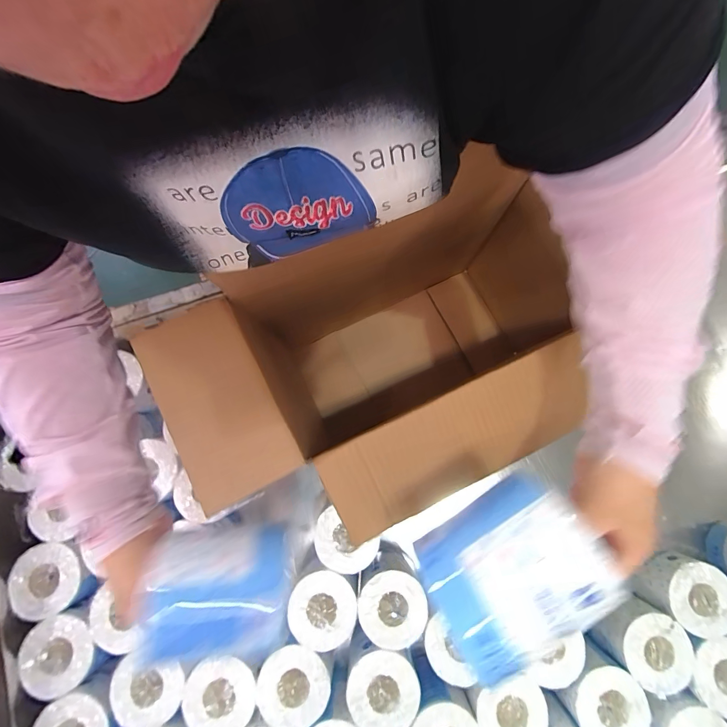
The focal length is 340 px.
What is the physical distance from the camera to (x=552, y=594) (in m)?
0.212

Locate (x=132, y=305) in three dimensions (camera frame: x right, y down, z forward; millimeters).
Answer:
(-360, -91, 542)

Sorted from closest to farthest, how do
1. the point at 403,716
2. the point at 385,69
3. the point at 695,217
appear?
the point at 385,69, the point at 695,217, the point at 403,716

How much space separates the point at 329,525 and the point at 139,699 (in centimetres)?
33.0

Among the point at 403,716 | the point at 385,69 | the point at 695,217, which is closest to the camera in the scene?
the point at 385,69

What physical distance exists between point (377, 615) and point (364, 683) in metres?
0.082

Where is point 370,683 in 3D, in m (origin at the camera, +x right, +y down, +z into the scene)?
(0.011, 0.437, 0.475)

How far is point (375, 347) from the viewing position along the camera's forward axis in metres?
0.679

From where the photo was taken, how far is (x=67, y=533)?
531 millimetres

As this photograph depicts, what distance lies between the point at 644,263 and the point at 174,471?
0.629 metres

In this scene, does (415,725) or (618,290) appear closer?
(618,290)

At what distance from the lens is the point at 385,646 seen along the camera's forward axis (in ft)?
1.584

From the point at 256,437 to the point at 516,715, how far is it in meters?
0.527

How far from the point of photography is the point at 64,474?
296mm

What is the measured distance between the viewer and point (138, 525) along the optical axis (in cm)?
31.7

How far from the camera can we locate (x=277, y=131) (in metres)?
0.184

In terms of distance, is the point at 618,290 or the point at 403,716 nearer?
the point at 618,290

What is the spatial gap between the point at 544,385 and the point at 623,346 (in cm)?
11.1

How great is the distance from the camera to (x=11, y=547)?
535 millimetres

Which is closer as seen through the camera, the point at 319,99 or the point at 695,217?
the point at 319,99

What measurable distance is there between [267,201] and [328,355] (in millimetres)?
474

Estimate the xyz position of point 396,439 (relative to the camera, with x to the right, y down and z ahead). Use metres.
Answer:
(0.033, 0.075, 0.342)

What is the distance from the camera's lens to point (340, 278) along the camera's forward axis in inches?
24.46
